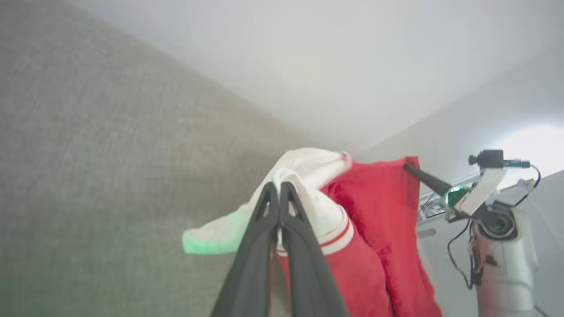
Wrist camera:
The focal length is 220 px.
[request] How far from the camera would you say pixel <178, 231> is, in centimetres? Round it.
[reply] 15
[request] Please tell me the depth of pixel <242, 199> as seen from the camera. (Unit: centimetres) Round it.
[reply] 20
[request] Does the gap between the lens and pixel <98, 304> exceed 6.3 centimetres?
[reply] yes
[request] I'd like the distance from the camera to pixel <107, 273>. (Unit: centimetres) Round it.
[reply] 11
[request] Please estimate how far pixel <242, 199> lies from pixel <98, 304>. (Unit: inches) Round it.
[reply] 4
